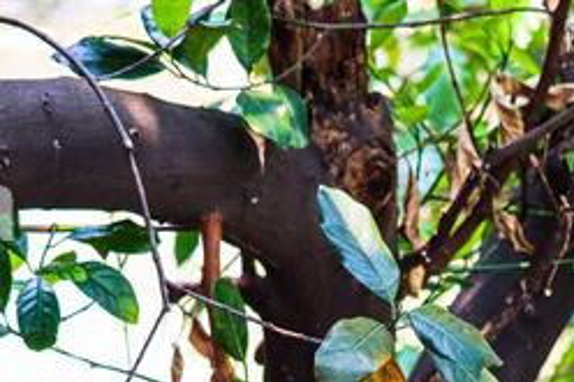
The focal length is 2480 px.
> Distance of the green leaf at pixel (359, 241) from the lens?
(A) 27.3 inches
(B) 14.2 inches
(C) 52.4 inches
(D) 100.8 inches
D
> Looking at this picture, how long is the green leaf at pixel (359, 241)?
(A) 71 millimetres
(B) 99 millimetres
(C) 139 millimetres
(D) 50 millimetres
C
